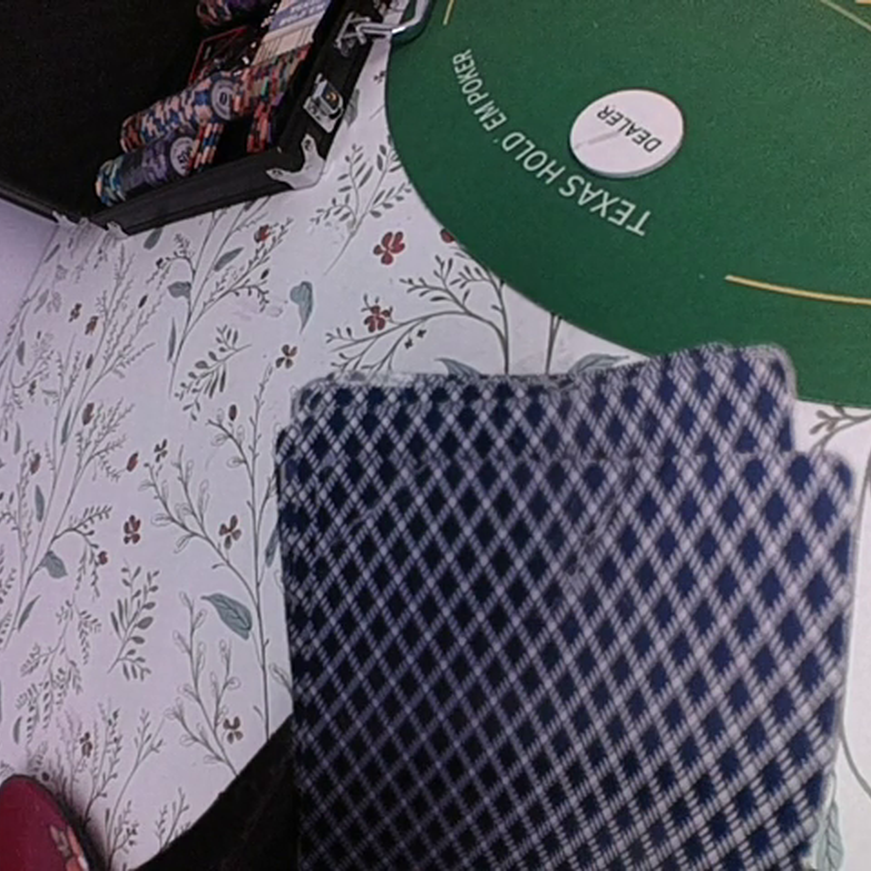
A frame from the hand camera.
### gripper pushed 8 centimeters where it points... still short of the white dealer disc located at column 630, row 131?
Yep

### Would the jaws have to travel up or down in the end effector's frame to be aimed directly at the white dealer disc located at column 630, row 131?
Up

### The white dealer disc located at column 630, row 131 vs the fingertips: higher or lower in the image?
Higher

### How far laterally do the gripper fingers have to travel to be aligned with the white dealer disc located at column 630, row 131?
Right by 6.2 centimeters

